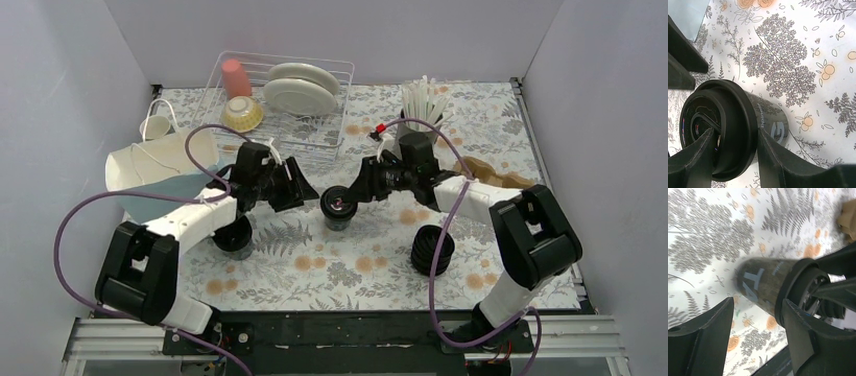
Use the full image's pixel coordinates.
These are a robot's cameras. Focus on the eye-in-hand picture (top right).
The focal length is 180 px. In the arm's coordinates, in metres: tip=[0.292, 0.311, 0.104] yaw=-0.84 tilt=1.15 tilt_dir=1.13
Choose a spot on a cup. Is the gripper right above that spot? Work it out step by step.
Cup: at (773, 119)
Spot straight below the gripper: (782, 133)
Error right in the image ≈ 0.008 m (measured parallel to the ground, though from here the point appears left of the landing spot)
Error up in the image ≈ 0.014 m
Image right, in the arm's axes = (cos(yaw), sin(yaw)) = (cos(-0.84), sin(-0.84)) = (0.667, -0.745)
Image up, in the arm's axes = (-sin(yaw), cos(yaw)) = (0.745, 0.667)
Move = error right × image right + error up × image up = 0.008 × (0.667, -0.745) + 0.014 × (0.745, 0.667) = (0.016, 0.003) m
Goal = tip + move = (0.292, 0.311) + (0.016, 0.003) = (0.308, 0.314) m
Length of the move = √(0.016² + 0.003²) = 0.016 m
Lined up (within 0.02 m)? 0.016 < 0.02, so yes
